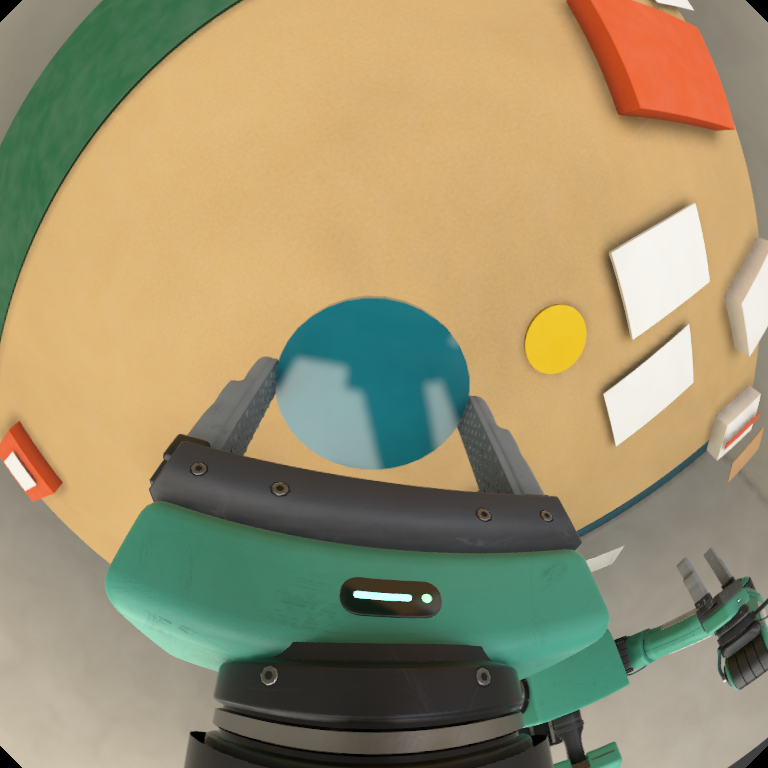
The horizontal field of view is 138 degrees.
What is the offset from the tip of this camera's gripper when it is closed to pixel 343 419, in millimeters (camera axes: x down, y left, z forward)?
(14, 15, 1)

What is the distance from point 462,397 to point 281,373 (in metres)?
0.093

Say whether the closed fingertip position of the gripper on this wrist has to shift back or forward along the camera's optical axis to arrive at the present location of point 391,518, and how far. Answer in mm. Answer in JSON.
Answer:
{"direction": "back", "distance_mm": 97}

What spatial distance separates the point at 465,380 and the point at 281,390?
0.094 meters

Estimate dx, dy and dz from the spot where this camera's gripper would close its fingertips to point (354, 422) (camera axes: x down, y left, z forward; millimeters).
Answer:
(15, 9, 2)

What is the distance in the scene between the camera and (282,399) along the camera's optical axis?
15.9 centimetres

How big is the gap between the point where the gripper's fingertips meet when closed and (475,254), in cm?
25.7

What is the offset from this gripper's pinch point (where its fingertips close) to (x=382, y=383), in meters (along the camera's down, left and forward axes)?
(-0.005, -0.006, -0.008)

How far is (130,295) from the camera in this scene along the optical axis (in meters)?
0.339

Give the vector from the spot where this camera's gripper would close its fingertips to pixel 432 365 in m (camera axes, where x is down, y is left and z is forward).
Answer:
(-0.014, -0.030, -0.012)

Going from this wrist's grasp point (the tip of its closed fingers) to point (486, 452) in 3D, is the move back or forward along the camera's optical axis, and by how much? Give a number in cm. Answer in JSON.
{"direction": "back", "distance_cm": 3.4}

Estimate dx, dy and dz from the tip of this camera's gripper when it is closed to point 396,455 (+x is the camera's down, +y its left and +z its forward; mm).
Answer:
(36, -13, 13)

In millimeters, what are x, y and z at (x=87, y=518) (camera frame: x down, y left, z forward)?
(414, 913, 611)

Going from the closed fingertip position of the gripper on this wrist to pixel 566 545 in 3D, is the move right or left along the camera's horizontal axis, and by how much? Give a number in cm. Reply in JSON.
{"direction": "right", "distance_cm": 5.5}

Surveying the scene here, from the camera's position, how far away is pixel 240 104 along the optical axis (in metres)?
0.240

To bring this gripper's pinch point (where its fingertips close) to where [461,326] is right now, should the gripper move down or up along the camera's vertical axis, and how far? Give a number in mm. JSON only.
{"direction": "up", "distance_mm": 76}

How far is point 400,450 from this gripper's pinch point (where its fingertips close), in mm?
38

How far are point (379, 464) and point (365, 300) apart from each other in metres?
0.095

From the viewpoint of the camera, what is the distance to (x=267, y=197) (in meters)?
0.300

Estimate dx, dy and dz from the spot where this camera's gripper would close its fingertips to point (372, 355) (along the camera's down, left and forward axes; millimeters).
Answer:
(-18, -1, -15)
